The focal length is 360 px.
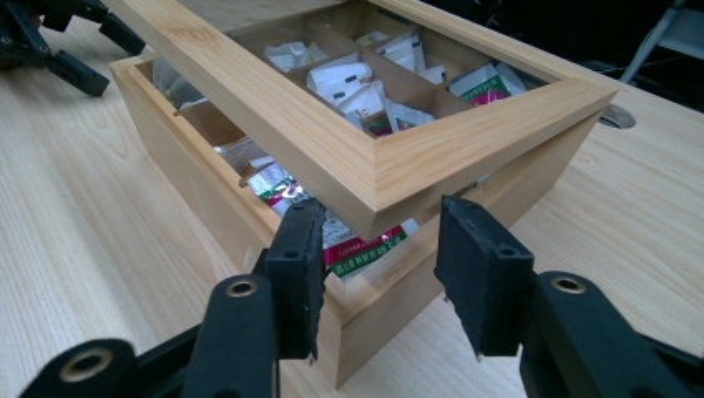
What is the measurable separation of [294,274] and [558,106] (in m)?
0.182

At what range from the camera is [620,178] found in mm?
298

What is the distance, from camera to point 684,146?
1.099 feet

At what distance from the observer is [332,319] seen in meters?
0.126

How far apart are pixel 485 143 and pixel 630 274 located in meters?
0.174

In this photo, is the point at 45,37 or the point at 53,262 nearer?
the point at 53,262

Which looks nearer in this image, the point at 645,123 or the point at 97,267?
the point at 97,267

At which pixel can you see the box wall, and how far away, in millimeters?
(206, 178), 171 millimeters

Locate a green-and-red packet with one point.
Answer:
(357,244)

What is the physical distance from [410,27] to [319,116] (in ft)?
0.724

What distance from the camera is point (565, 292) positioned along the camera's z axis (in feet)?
0.209

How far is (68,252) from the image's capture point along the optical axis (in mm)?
218

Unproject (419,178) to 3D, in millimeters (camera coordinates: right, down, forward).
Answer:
(19, -6, 103)

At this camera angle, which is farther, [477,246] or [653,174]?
[653,174]

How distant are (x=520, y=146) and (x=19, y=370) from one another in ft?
0.848

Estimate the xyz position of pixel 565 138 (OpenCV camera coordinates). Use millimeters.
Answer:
(125, -35, 209)

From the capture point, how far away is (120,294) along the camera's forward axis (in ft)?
0.663

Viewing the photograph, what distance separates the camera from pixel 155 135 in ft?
0.724

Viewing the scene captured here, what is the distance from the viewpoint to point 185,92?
23.7 centimetres
